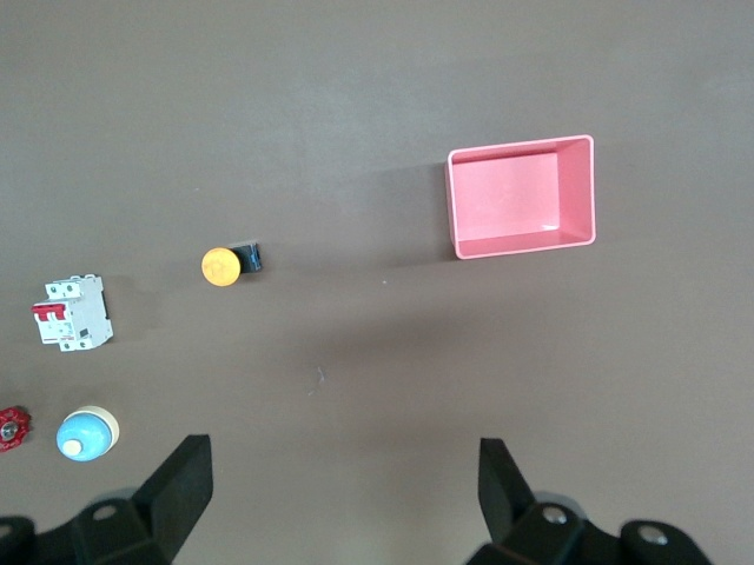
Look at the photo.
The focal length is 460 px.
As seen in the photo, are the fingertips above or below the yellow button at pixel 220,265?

below

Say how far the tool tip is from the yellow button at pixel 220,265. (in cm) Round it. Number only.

33

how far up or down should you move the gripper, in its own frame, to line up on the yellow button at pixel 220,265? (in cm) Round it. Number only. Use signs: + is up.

4

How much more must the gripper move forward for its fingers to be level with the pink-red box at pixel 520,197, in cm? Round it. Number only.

37

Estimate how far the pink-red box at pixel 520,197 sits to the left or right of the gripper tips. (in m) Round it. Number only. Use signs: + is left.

-0.18

